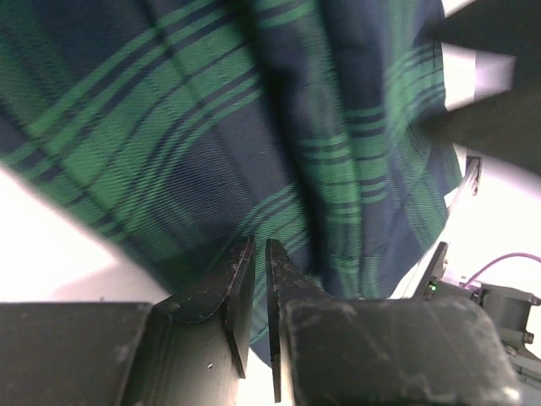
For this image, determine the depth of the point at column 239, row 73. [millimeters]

115 millimetres

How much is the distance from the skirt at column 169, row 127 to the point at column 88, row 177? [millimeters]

28 millimetres

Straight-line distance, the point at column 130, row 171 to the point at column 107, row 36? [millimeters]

37 millimetres

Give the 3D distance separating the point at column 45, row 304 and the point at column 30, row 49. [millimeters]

74 millimetres

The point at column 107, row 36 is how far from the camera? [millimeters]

87 millimetres

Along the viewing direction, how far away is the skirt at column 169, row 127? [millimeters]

105 millimetres

